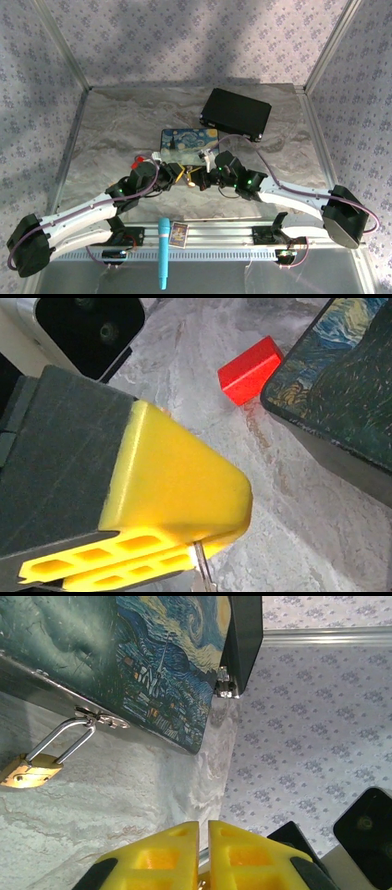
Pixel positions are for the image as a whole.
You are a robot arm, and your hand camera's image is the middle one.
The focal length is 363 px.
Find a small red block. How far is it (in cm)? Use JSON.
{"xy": [250, 369], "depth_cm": 32.7}
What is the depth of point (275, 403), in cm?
21.0
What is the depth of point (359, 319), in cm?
20.0
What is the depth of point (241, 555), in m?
0.286
